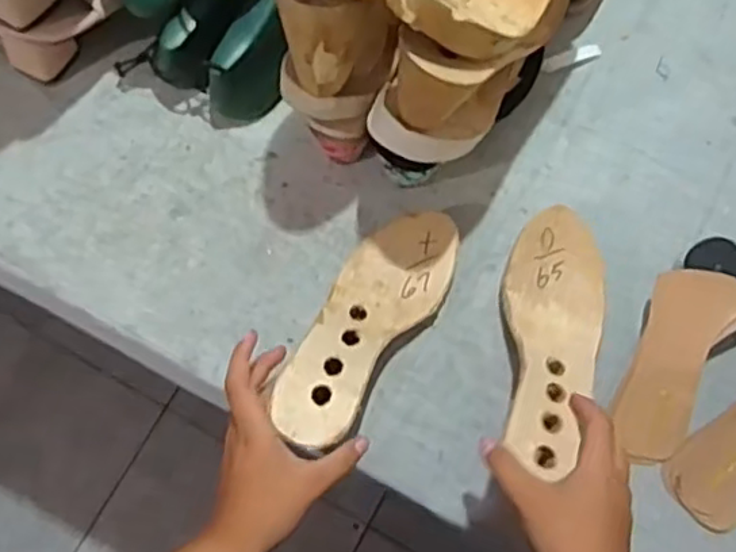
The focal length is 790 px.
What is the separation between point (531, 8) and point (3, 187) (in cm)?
46.4

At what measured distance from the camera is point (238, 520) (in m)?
0.503

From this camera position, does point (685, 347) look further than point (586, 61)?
No

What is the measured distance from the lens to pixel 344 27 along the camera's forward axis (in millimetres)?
515

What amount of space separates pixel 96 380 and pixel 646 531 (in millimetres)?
1011

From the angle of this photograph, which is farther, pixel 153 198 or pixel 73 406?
pixel 73 406

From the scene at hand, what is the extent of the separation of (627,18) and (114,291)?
0.533 m

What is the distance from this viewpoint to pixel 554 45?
2.457 feet

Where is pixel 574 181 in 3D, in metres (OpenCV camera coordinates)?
(0.184, -0.084, 0.705)

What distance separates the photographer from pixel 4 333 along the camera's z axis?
1.385 meters

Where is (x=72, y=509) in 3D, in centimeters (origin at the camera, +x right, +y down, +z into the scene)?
(-48.7, 38.5, 129.7)

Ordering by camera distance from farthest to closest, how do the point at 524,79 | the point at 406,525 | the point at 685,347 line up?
the point at 406,525, the point at 524,79, the point at 685,347

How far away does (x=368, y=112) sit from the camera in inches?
23.81

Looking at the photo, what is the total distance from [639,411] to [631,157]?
0.229 m

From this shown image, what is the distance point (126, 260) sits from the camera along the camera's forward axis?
26.23 inches

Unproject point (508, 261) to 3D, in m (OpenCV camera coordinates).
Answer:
(0.116, -0.012, 0.656)

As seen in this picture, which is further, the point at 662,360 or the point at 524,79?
the point at 524,79

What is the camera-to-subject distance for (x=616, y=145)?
715 millimetres

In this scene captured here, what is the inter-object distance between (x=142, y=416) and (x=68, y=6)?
33.28 inches

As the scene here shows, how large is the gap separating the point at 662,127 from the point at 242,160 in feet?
1.250

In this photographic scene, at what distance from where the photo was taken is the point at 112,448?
4.355 ft

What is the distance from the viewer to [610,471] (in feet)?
1.666

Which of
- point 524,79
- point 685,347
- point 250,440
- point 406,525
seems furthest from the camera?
point 406,525
